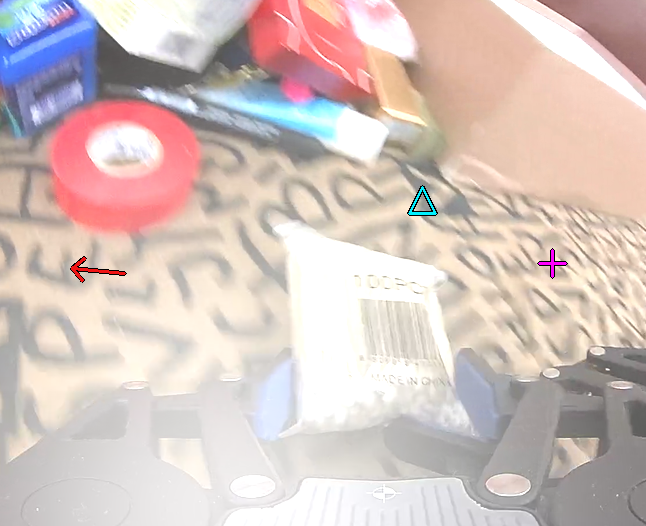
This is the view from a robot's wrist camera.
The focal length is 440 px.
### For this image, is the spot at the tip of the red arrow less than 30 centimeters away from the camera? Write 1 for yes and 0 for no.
1

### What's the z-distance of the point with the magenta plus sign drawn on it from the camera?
26.9 centimeters.

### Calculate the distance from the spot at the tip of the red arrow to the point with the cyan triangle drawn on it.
19.8 centimeters.

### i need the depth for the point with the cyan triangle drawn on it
26.0 centimeters.

